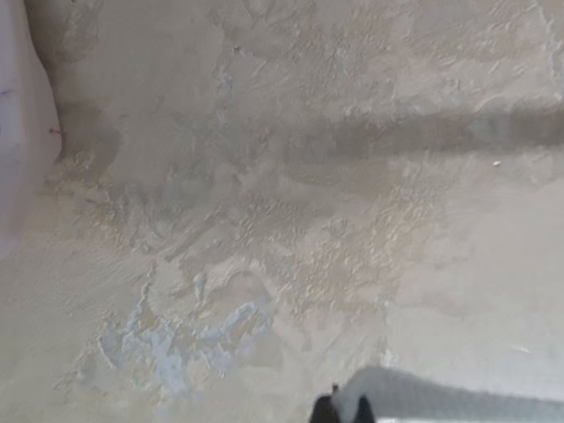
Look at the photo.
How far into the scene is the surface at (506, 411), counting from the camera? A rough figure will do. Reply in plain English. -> Its depth is about 158 millimeters.
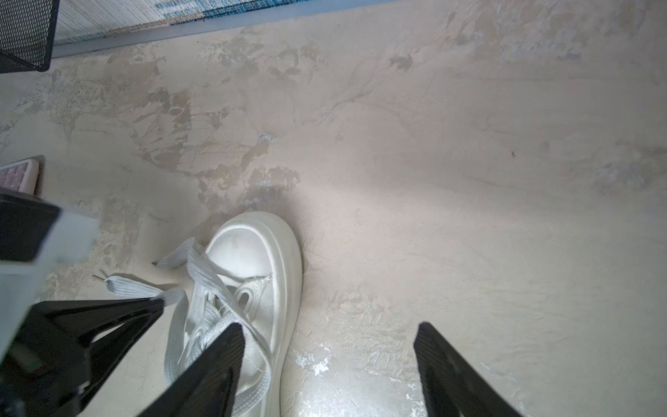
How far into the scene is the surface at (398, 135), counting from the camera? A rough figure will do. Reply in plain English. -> Its depth is about 227 millimeters.
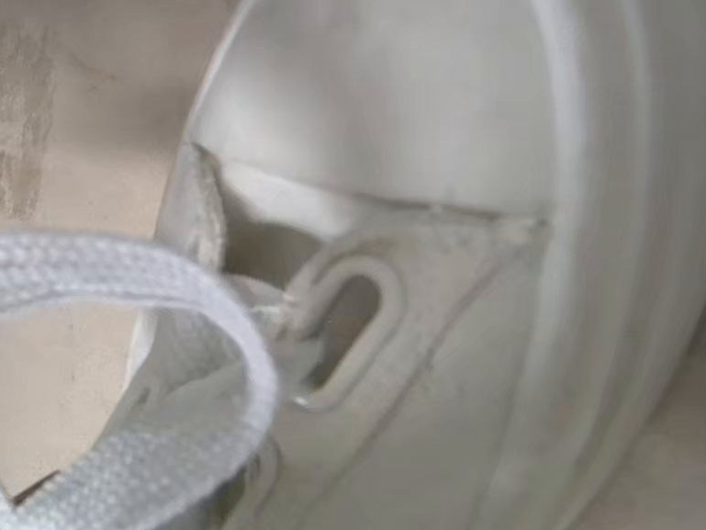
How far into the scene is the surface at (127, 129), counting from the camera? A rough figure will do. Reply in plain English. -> Its depth is about 208 millimeters.
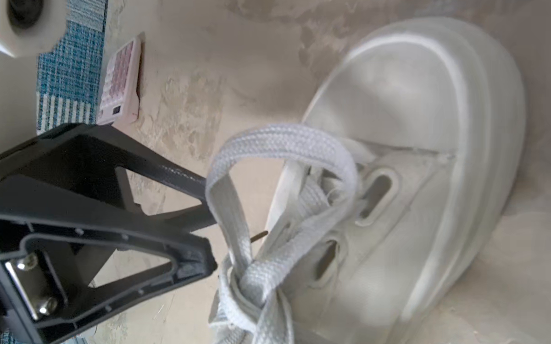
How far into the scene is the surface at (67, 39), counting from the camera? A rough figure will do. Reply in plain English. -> Its depth is about 589 millimeters.
